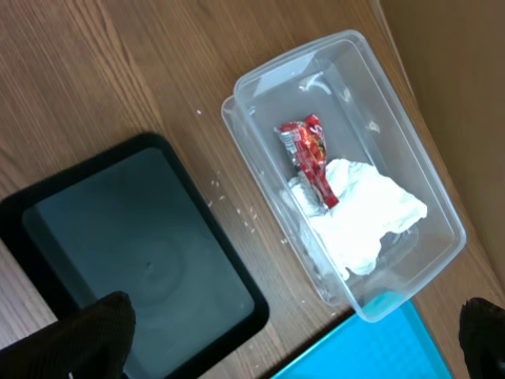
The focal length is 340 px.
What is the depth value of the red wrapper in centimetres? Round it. Around 47 centimeters.
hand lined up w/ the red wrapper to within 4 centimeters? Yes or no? no
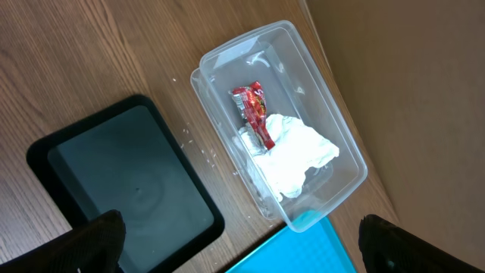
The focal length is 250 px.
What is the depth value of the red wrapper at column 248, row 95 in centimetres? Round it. Around 46 centimeters.
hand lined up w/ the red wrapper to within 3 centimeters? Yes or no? no
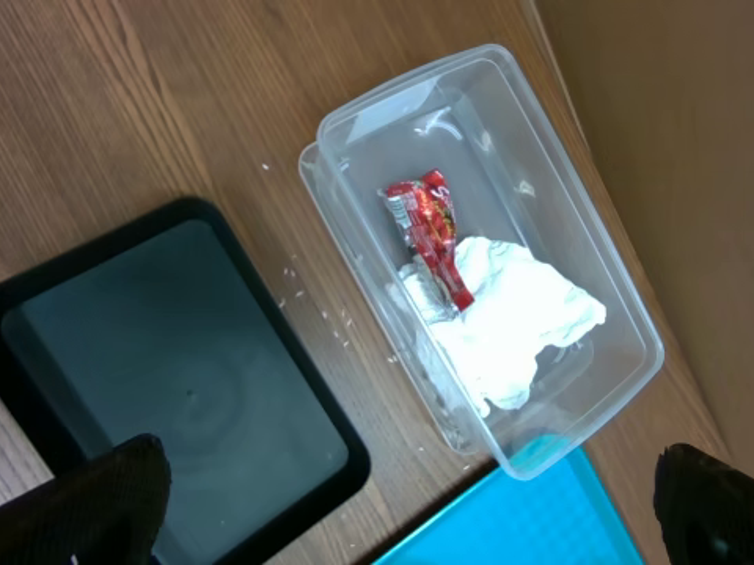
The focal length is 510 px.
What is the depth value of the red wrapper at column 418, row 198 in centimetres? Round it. Around 47 centimeters.
